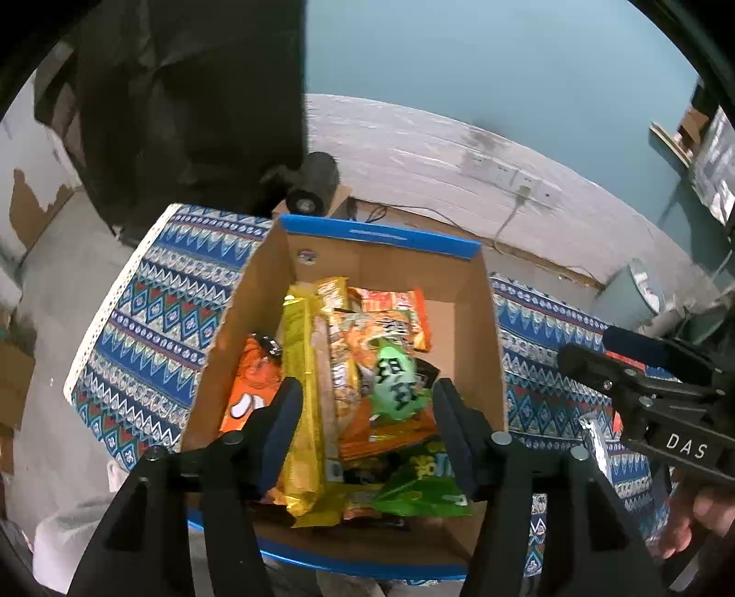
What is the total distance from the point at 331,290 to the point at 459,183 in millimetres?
689

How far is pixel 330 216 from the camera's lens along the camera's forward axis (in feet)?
2.652

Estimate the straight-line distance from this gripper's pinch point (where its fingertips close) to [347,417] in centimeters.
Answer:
9.7

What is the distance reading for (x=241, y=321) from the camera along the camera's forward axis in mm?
238

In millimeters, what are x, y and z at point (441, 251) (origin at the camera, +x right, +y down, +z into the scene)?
(81, -62, 290)

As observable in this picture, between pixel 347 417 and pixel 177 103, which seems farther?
pixel 177 103

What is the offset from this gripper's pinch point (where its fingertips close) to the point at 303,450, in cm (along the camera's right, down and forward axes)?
(-4.4, 6.7, 5.2)

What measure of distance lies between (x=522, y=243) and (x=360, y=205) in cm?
60.9

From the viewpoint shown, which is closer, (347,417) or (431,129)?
(347,417)

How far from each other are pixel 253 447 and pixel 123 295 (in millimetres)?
430

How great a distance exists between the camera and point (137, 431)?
0.778ft

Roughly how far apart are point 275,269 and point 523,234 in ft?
2.951

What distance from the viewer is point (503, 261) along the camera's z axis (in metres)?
0.926

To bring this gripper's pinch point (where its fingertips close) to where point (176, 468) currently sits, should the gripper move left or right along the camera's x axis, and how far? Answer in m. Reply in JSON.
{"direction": "left", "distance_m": 0.057}

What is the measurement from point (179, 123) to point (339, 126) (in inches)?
20.85

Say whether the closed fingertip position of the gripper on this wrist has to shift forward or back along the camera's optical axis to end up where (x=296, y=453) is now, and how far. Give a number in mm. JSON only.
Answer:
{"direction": "forward", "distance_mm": 53}

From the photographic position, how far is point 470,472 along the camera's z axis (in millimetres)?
68

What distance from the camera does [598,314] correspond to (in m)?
0.809

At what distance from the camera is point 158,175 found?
0.401m

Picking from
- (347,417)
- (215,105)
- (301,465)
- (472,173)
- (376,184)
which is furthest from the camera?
(376,184)

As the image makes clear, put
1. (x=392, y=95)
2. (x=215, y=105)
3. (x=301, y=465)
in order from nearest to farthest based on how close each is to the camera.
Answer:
1. (x=301, y=465)
2. (x=215, y=105)
3. (x=392, y=95)

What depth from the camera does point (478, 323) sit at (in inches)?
10.29

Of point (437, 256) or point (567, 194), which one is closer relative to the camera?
point (437, 256)

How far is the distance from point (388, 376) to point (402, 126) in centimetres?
76.7

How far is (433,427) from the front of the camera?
184 mm

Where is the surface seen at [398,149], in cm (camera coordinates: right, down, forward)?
(9.8, -48.9, 76.2)

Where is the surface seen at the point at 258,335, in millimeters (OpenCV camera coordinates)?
(-104, 25, 260)
